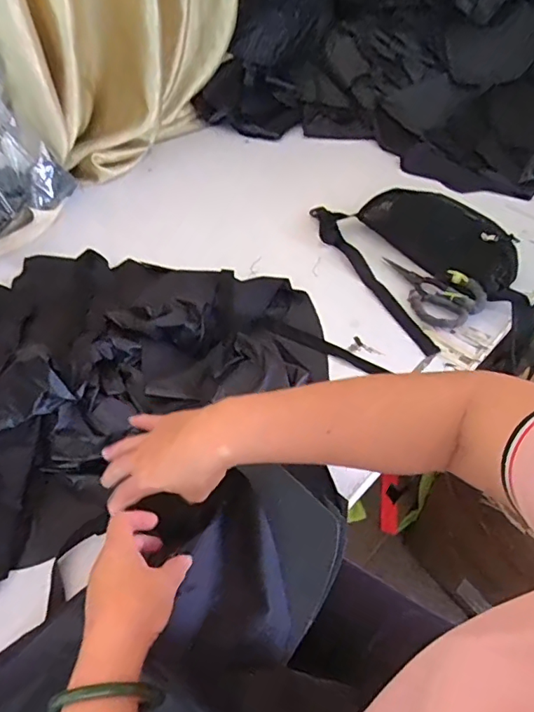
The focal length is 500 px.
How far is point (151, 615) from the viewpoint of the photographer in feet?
1.187

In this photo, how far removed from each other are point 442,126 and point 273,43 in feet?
1.319

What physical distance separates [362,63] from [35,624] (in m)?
1.170

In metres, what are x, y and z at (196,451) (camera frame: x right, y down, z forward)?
(-0.057, 0.079, 0.406)

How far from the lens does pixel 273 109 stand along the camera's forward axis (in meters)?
1.176

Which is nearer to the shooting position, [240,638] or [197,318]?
[240,638]

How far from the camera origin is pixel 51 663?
46.4cm

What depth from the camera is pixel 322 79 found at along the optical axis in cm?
113.8

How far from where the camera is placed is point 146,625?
13.96 inches

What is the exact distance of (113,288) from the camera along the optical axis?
77.8cm

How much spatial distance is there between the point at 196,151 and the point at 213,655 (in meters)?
0.976

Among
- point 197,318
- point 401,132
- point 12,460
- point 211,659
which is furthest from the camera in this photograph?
point 401,132

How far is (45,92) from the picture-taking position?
879 millimetres

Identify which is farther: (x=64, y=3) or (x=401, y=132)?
(x=401, y=132)

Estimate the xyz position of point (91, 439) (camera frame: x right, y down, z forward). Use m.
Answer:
(-0.203, 0.098, 0.584)

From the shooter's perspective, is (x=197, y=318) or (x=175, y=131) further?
(x=175, y=131)

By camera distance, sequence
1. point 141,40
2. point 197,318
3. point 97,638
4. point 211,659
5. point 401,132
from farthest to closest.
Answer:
1. point 401,132
2. point 141,40
3. point 197,318
4. point 211,659
5. point 97,638

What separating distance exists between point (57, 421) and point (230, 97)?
2.949ft

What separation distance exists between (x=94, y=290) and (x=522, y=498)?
0.669m

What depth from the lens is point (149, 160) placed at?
42.22 inches

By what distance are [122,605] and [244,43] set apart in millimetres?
1141

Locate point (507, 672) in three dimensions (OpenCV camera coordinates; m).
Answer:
(0.124, 0.163, 0.238)

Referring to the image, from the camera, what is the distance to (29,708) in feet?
1.445
